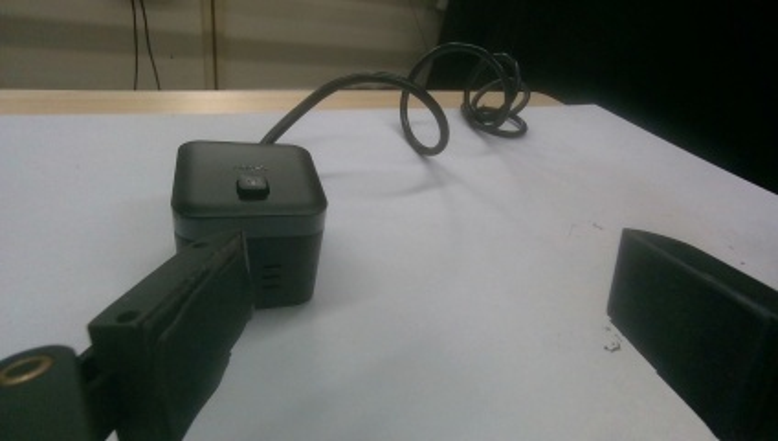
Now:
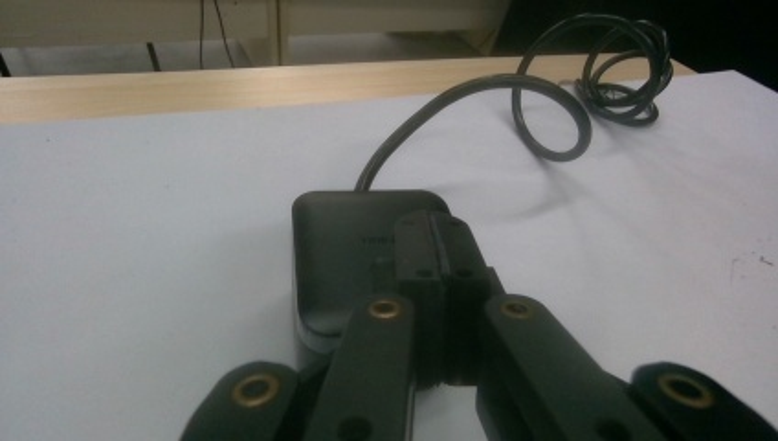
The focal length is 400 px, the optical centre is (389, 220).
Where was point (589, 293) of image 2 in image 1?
[450, 245]
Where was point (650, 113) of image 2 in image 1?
[520, 127]
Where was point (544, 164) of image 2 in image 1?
[425, 159]
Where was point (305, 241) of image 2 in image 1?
[185, 166]
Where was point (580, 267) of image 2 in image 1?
[445, 228]
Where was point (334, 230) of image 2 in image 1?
[211, 161]
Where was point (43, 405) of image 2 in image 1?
out of view
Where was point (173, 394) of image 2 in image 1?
[67, 309]
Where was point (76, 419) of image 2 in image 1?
out of view
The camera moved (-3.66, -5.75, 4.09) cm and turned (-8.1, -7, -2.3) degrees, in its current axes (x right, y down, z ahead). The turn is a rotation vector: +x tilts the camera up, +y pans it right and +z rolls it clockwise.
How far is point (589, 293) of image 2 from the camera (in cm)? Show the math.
Same point in image 1: (450, 245)
Lens distortion: small
Without the rotation = (450, 245) rotated by (8.1, 7, 2.3) degrees = (501, 192)
Shift in y = 192 - 293 = -101 px
Pixels from centre = 192 - 220 = -28 px
Depth = (focal length × move down - pixels from centre × move ahead) / shift = (400 × (-5.75) - (-28) × 4.09) / (-101) = (-2300 - (-114.52)) / (-101) = -2185.48 / (-101) = 21.6 cm
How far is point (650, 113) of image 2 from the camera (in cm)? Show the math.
Same point in image 1: (520, 127)
Lens distortion: small
Without the rotation = (520, 127) rotated by (8.1, 7, 2.3) degrees = (589, 65)
Shift in x = 589 - 650 = -61 px
Pixels from centre = 589 - 389 = 200 px
Depth = (focal length × move right - pixels from centre × move ahead) / shift = (400 × (-3.66) - 200 × 4.09) / (-61) = (-1464 - 818) / (-61) = -2282 / (-61) = 37.4 cm
